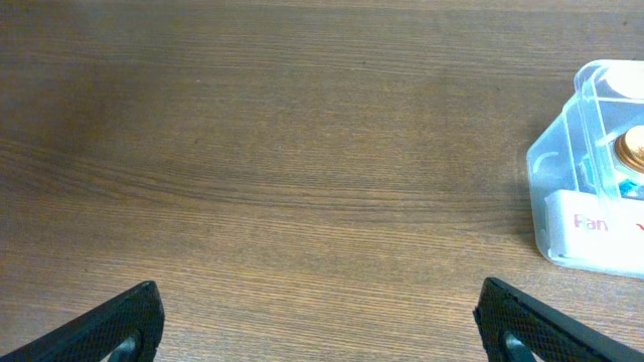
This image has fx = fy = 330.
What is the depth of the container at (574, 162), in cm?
25.4
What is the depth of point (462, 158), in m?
0.316
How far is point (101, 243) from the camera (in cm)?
30.4
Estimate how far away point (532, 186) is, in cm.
29.5
